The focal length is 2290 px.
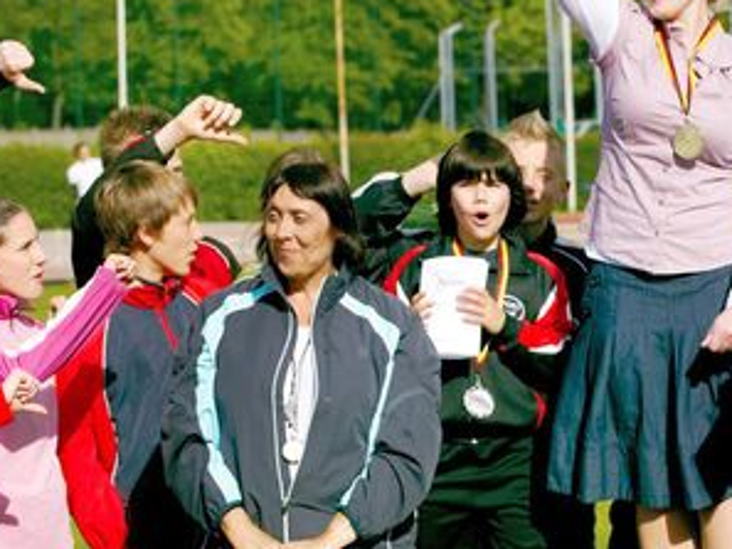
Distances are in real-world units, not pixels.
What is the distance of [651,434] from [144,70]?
66.9 meters

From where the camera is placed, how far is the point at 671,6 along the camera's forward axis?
265 inches

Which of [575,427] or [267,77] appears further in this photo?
[267,77]

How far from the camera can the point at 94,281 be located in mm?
6599

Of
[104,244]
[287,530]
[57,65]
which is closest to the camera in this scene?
[287,530]

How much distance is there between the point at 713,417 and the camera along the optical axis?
22.1 feet

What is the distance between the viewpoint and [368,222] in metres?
7.71

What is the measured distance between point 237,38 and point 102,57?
7.07 metres

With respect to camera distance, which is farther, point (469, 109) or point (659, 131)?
point (469, 109)

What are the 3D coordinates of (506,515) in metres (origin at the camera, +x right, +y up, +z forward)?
(0.45, -0.78, 7.37)

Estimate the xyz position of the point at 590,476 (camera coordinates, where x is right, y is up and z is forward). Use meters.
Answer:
(0.67, -0.60, 6.81)

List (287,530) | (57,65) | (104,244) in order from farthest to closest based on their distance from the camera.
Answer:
(57,65), (104,244), (287,530)

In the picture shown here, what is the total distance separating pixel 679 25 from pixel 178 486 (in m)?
2.06

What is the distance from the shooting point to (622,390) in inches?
267

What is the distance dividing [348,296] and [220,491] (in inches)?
24.4

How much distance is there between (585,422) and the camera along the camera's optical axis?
6860 millimetres

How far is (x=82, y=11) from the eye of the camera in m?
72.1

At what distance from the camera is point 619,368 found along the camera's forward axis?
677 centimetres

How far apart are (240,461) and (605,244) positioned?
58.1 inches

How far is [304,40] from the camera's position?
79.8 meters

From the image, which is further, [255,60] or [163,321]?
[255,60]

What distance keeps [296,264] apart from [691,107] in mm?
1349

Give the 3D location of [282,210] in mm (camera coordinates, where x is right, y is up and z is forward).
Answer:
(-221, 169, 6083)
